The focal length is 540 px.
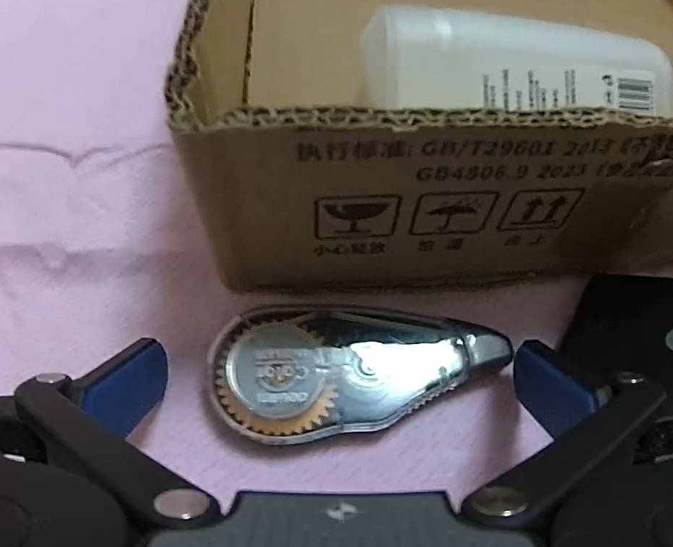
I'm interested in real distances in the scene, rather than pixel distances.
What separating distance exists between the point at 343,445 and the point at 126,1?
22.1 centimetres

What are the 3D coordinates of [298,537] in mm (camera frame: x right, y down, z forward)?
(-4, 30, 55)

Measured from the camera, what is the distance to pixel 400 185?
4.57 inches

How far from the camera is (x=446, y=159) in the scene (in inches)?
4.26

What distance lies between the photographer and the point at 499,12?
0.22 metres

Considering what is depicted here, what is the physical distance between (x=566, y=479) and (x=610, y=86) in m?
0.10

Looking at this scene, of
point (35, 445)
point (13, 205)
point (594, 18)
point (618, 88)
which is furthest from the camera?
point (594, 18)

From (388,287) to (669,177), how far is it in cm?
8.9

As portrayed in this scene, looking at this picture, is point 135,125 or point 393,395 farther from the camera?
point 135,125

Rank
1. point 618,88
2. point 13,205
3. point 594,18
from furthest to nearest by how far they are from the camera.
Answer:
point 594,18 → point 13,205 → point 618,88

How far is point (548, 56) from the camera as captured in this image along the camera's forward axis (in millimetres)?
114

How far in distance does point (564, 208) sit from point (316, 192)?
64 mm

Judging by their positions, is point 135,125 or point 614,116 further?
point 135,125

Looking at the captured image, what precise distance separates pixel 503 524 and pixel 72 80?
223mm

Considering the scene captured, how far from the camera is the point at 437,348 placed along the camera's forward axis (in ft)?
0.49

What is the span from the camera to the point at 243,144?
0.10m

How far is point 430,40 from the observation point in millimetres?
111

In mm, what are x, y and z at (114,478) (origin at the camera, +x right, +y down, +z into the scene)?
(-30, 28, 65)

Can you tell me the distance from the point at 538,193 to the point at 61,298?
14.4cm

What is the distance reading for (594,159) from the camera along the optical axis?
111 millimetres

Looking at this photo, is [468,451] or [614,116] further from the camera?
[468,451]

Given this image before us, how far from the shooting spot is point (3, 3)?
0.23m

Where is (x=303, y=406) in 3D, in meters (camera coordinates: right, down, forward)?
(-0.009, 0.035, 0.140)
